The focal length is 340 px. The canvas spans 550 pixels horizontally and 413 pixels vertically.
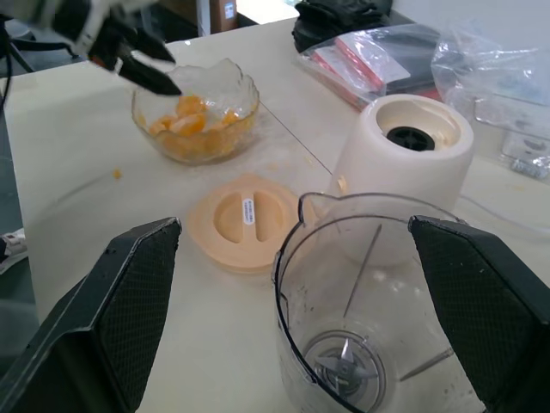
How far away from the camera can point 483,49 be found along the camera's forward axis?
55.0 cm

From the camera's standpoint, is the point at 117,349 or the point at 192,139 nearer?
the point at 117,349

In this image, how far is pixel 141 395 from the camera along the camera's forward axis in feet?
0.228

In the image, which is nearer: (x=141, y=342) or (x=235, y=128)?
(x=141, y=342)

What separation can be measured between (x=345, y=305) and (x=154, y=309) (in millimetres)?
227

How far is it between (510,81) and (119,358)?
25.52 inches

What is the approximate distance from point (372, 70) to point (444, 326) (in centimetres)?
54.4

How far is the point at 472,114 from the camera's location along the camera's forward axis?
1.685 feet

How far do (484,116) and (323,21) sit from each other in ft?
1.146

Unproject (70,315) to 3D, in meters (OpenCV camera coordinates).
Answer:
(-0.034, 0.019, 0.057)

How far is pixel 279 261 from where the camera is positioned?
0.170 metres

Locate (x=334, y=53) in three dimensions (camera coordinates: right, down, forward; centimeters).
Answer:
(11.3, -26.8, 60.8)

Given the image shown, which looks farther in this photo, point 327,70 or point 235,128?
point 327,70

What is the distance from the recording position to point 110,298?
0.197ft

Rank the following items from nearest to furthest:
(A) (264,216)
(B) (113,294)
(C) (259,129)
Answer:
(B) (113,294)
(A) (264,216)
(C) (259,129)

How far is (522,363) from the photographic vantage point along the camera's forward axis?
0.060 meters

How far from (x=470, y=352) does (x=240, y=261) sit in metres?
0.281

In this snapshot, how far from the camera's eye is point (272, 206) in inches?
15.40

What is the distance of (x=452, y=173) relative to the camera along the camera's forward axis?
0.291 metres

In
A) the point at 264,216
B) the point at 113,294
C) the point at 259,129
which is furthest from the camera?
the point at 259,129

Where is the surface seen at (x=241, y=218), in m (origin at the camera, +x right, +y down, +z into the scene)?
(-0.034, 0.016, 0.381)

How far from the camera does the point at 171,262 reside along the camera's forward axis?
0.306ft

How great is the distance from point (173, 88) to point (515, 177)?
0.480m
